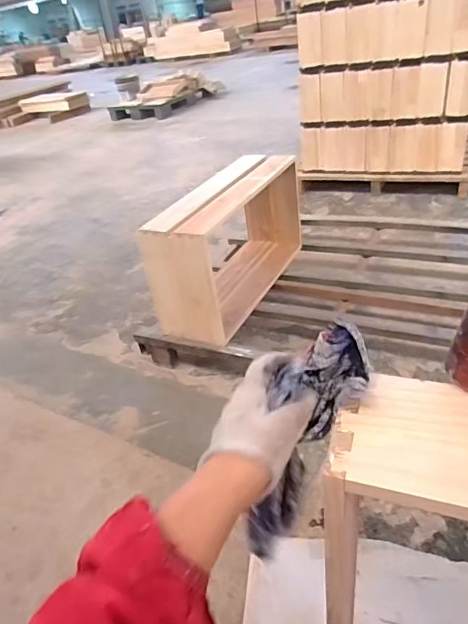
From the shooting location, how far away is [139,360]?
164.6 cm

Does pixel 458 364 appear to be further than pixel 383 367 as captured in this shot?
No

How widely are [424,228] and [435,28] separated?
1138 mm

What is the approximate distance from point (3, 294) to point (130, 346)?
99.8 centimetres

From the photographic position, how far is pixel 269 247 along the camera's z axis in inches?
75.69

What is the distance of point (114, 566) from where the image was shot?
0.911ft

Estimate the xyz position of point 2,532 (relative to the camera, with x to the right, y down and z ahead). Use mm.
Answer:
(-542, 517, 1056)

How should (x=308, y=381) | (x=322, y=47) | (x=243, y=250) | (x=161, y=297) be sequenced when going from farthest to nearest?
1. (x=322, y=47)
2. (x=243, y=250)
3. (x=161, y=297)
4. (x=308, y=381)

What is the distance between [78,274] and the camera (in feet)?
7.345

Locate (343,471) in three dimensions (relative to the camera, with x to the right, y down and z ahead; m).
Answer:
(0.078, 0.115, 0.324)

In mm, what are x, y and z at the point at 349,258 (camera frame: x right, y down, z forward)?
(479, -224, 1869)

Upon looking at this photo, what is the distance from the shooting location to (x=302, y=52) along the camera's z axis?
2.566 m

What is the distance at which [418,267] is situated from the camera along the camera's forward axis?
182.1 centimetres

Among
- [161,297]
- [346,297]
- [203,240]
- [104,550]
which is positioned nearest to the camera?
[104,550]

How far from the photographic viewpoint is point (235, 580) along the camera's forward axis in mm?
966

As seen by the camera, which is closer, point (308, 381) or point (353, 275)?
point (308, 381)

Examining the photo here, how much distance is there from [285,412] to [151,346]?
1.254 metres

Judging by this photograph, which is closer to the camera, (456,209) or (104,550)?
(104,550)

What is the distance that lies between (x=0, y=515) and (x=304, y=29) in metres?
2.679

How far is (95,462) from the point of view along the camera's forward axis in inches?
46.52

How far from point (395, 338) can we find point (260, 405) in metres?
1.299

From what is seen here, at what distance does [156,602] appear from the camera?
0.870 feet

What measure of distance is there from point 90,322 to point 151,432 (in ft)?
2.815
